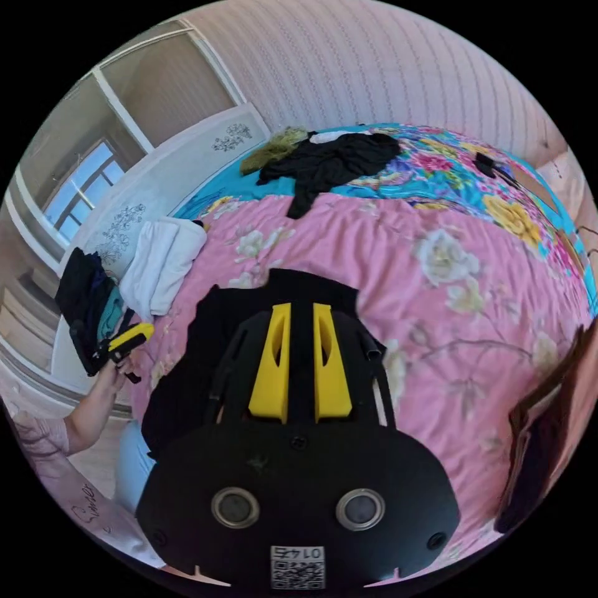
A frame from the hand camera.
Checking: how far is the surface at (263,198) from the surface at (161,233)?
A. 154.8 cm B. 32.7 cm C. 71.2 cm

B

Can you tell if the surface at (263,198) is closer to the camera than the surface at (289,250)?
A. Yes B. No

B

The surface at (211,345) or the surface at (243,250), which one's closer?
A. the surface at (243,250) B. the surface at (211,345)

B

Distance of the surface at (161,233) from the lens?
A. 11.5 cm B. 20.7 cm C. 6.4 cm D. 37.0 cm

D

What's the depth of the surface at (293,162) in this frame?
A. 137.1 cm B. 53.1 cm C. 33.1 cm D. 85.3 cm

B

what is distance of the surface at (383,237) to the camera
A. 18.0 cm B. 38.3 cm C. 55.9 cm D. 26.3 cm

D

